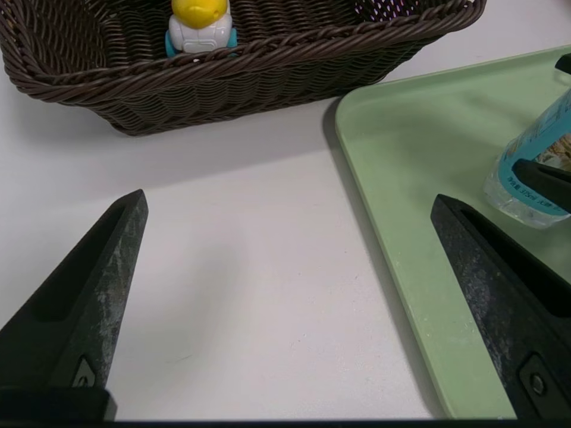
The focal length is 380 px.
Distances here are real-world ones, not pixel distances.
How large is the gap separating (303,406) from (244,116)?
0.726 feet

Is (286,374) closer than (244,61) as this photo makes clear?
No

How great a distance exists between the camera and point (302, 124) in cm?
32.0

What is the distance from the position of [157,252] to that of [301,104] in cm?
17.0

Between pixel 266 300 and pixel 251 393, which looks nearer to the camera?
pixel 251 393

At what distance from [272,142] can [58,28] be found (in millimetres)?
175

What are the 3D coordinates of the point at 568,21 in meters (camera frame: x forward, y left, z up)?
(0.384, -0.269, 0.184)

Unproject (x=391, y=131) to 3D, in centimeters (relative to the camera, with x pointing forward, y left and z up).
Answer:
(31.7, -8.5, 6.7)

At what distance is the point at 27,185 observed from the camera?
0.932 ft

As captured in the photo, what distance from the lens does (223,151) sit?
1.001ft

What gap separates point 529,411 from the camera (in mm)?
82

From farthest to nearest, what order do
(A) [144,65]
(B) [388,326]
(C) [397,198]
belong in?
1. (C) [397,198]
2. (B) [388,326]
3. (A) [144,65]

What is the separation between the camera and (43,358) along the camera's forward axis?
6.2 cm

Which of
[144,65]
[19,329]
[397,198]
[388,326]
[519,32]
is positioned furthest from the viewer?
[519,32]

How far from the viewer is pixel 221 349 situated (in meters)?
0.246

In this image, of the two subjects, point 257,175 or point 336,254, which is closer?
point 336,254

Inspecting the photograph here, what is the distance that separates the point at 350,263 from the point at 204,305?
0.346ft

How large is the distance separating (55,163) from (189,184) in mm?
111

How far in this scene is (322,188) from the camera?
0.974 feet

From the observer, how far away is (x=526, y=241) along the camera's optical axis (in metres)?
0.287

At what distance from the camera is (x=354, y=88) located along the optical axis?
12.73 inches

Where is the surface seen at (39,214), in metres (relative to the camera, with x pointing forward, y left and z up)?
(0.275, 0.186, 0.000)

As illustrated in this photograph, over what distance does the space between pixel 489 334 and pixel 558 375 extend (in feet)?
0.075
